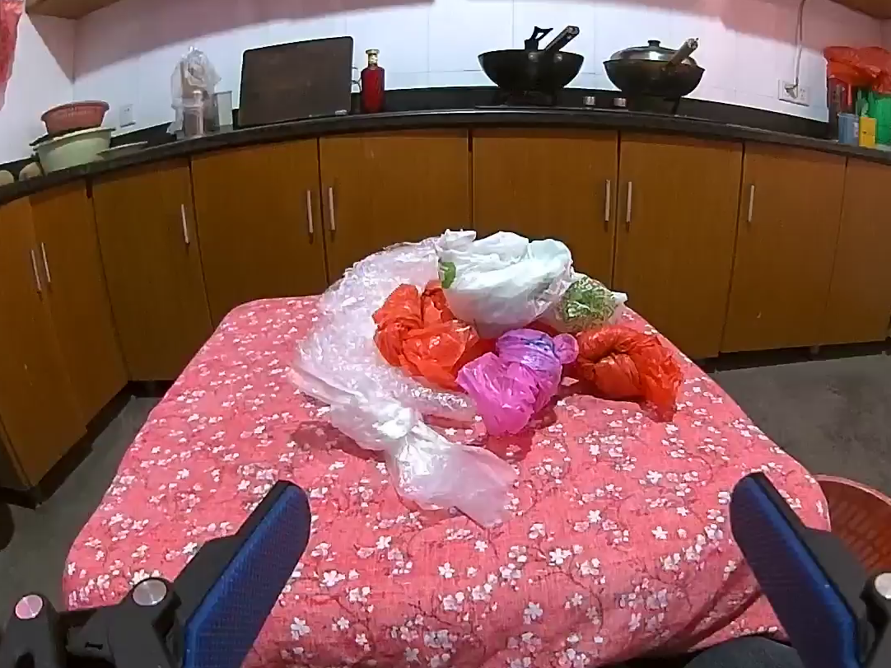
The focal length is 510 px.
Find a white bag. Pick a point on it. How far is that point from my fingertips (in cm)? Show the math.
Where the fingertips would meet: pixel (521, 468), depth: about 13.1 cm
White bag: pixel (502, 282), depth: about 40.4 cm
Forward = object depth - fingertip depth = 40.4 - 13.1 = 27.3 cm
Right of the fingertips: about -1.5 cm
Down from the fingertips: about -7.8 cm
Distance = sqrt(forward^2 + right^2 + down^2) = sqrt(27.3^2 + (-1.5)^2 + (-7.8)^2) = 28.4 cm
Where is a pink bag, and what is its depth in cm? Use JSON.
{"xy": [511, 382], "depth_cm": 35.8}
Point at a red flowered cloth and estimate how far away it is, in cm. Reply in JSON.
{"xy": [401, 613], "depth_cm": 23.8}
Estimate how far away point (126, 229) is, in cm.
108.6
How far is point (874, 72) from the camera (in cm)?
147.0
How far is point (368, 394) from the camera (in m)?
0.373
